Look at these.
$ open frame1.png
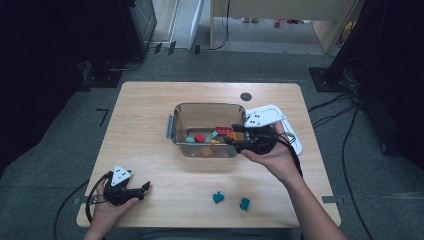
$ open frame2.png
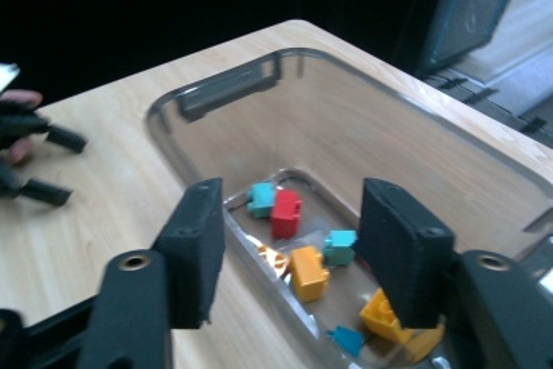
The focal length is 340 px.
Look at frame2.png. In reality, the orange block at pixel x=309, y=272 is 28 millimetres wide.
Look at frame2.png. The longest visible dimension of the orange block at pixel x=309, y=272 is 42 millimetres.
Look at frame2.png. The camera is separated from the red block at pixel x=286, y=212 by 289 millimetres.
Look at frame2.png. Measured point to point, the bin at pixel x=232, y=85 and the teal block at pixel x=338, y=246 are 156 millimetres apart.
